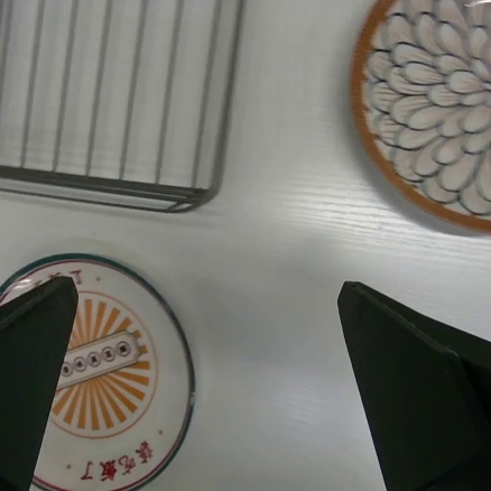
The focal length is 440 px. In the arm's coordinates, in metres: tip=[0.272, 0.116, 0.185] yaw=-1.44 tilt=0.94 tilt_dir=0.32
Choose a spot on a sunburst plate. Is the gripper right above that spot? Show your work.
Sunburst plate: at (98, 379)
Spot straight below the gripper: (269, 270)
Offset right in the picture ≈ -0.143 m
Offset up in the picture ≈ -0.092 m
Picture right, in the arm's axes = (cos(yaw), sin(yaw)) = (cos(-1.44), sin(-1.44)) = (0.130, -0.991)
Picture up, in the arm's axes = (-sin(yaw), cos(yaw)) = (0.991, 0.130)
Move = offset right × picture right + offset up × picture up = -0.143 × (0.130, -0.991) + (-0.092) × (0.991, 0.130) = (-0.110, 0.130) m
Goal = tip + move = (0.272, 0.116) + (-0.110, 0.130) = (0.162, 0.246) m
Distance to move = √((-0.110)² + 0.130²) = 0.170 m
Lined up (within 0.02 m)? 0.170 ≥ 0.02, so no
